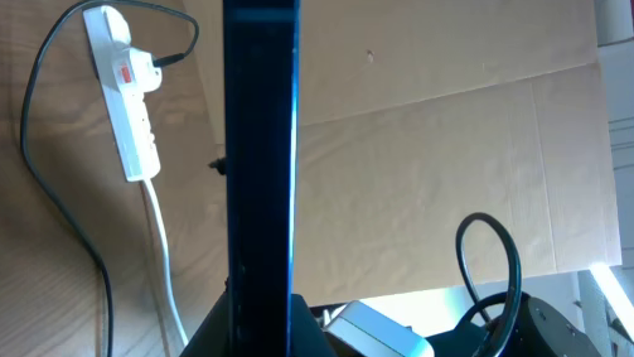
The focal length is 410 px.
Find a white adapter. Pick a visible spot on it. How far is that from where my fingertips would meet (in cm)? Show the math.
Where the fingertips would meet: at (262, 315), depth ≈ 9.5 cm
White adapter: at (130, 76), depth ≈ 45.6 cm
Forward = object depth - fingertip depth = 45.6 - 9.5 = 36.1 cm
Right of the fingertips ≈ -15.1 cm
Down from the fingertips ≈ -13.8 cm
Distance = √(forward² + right² + down²) = √(36.1² + (-15.1)² + (-13.8)²) = 41.5 cm
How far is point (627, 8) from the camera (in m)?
3.068
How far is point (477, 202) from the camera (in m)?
0.869
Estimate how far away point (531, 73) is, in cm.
81.5
